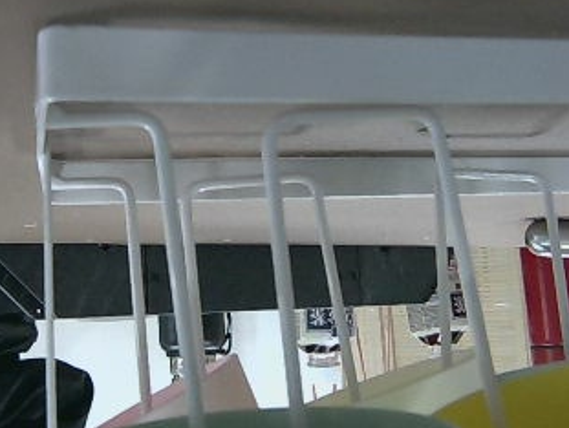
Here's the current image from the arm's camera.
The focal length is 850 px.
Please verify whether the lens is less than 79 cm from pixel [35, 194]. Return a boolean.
True

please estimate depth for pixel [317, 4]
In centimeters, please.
Approximately 15.7 cm

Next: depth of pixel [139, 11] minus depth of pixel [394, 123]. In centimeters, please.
Approximately -10.0 cm

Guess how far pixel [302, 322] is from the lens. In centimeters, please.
Approximately 76.4 cm

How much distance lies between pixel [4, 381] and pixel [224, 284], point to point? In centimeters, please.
Approximately 96.4 cm

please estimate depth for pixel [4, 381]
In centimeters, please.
Approximately 143.1 cm

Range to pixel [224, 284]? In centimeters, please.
Approximately 60.0 cm

